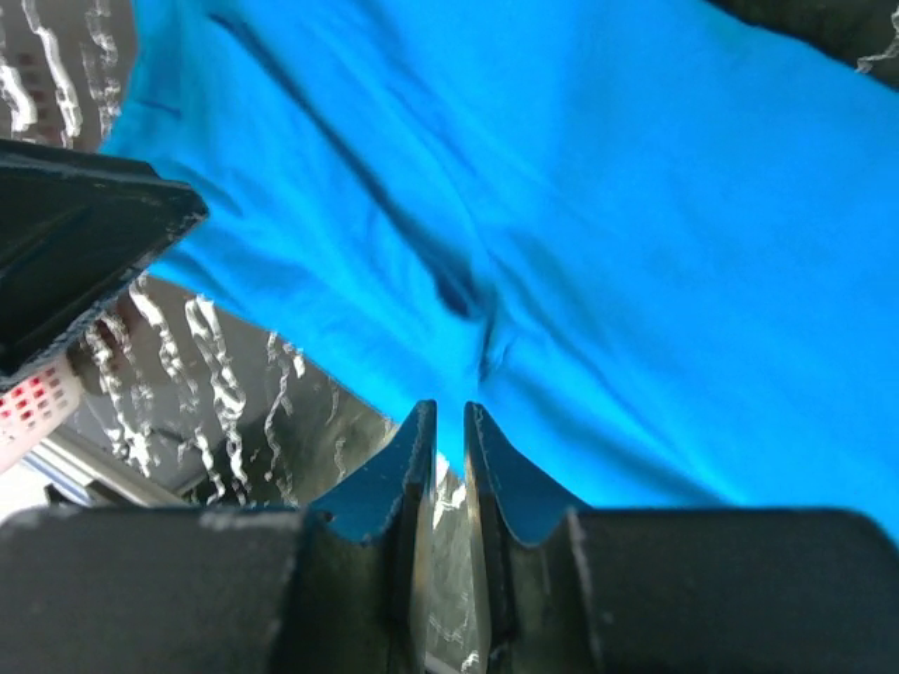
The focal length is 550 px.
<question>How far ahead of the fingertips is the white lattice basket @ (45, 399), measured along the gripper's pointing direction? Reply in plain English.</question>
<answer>Around 15.2 centimeters forward.</answer>
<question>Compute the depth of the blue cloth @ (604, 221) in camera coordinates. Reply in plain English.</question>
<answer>I'd estimate 16.7 centimeters.</answer>
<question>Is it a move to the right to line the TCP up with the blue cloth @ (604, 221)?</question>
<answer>Yes.</answer>
